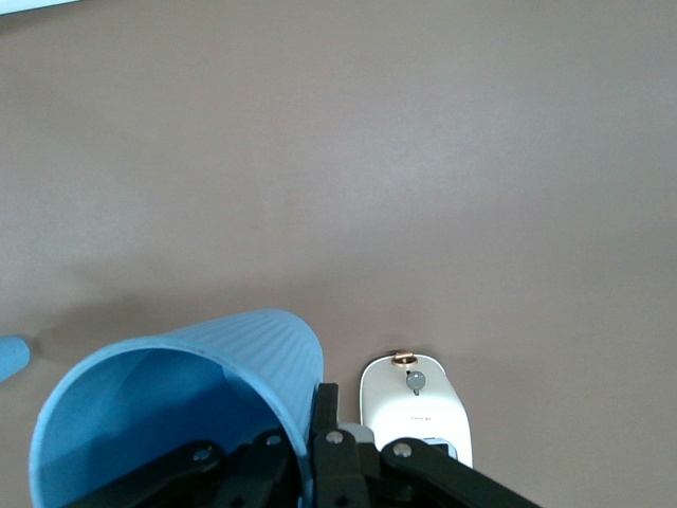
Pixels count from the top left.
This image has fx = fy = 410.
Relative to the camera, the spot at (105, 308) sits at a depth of 65.6 centimeters.
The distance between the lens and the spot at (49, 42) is 60.7 centimeters.
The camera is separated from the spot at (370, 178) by 62.2 centimeters.
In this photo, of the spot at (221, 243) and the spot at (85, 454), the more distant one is the spot at (221, 243).
